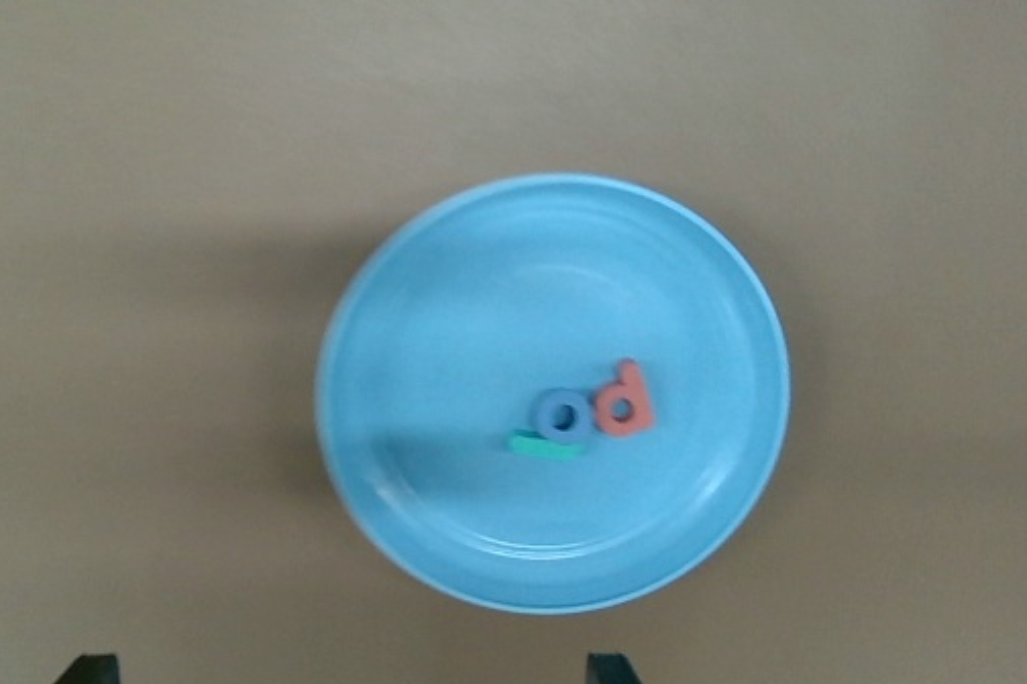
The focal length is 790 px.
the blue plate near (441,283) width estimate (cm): 20.1
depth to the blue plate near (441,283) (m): 0.342
